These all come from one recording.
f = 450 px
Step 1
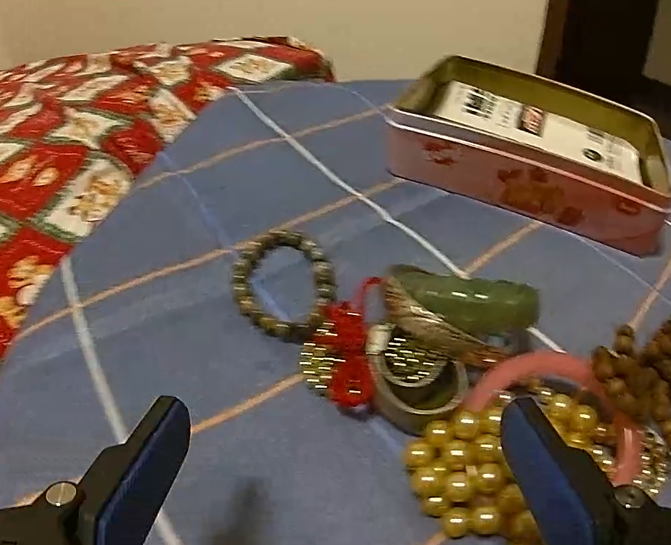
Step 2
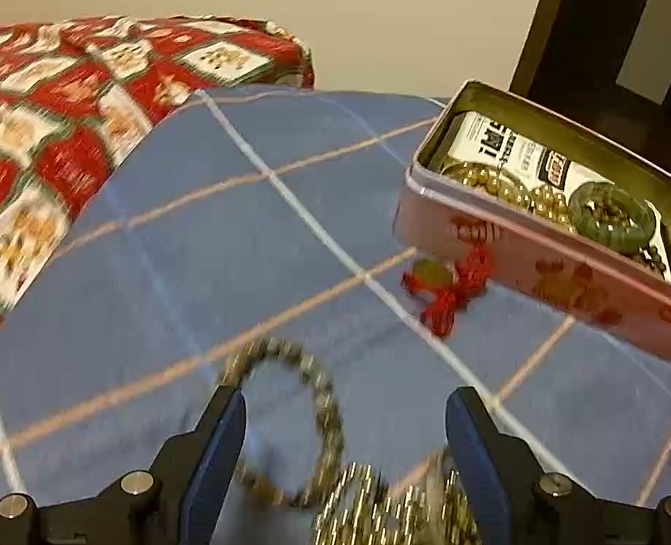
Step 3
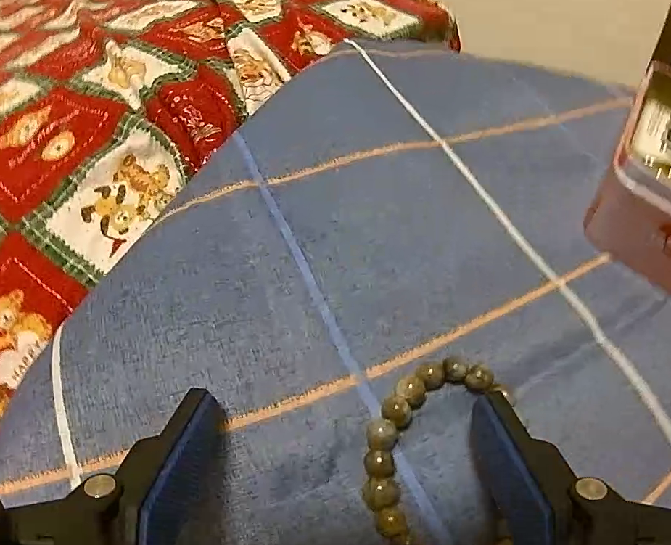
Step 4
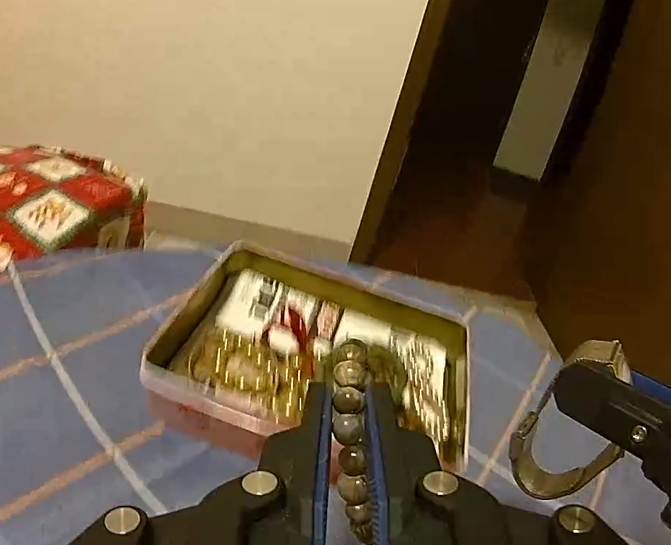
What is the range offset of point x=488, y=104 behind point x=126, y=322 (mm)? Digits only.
2502

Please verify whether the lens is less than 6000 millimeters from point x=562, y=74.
Yes

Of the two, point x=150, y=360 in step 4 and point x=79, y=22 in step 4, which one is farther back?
point x=79, y=22 in step 4

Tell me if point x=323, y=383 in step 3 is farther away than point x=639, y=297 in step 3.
No

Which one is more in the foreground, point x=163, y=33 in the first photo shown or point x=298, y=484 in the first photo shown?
point x=298, y=484 in the first photo shown

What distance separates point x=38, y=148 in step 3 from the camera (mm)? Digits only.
206

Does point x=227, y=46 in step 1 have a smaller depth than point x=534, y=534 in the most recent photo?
No

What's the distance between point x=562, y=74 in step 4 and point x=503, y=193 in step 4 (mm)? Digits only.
1008

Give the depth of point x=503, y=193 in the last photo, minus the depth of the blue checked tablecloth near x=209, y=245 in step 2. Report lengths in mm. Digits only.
2794

